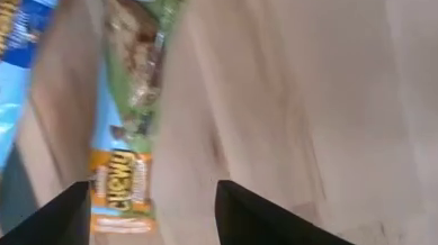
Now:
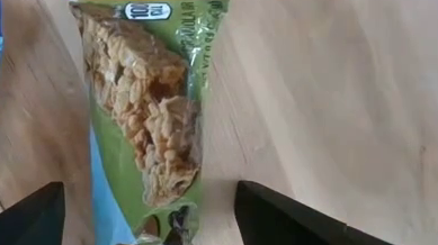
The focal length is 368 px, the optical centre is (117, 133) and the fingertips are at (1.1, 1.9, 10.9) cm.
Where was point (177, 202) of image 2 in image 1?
[147, 107]
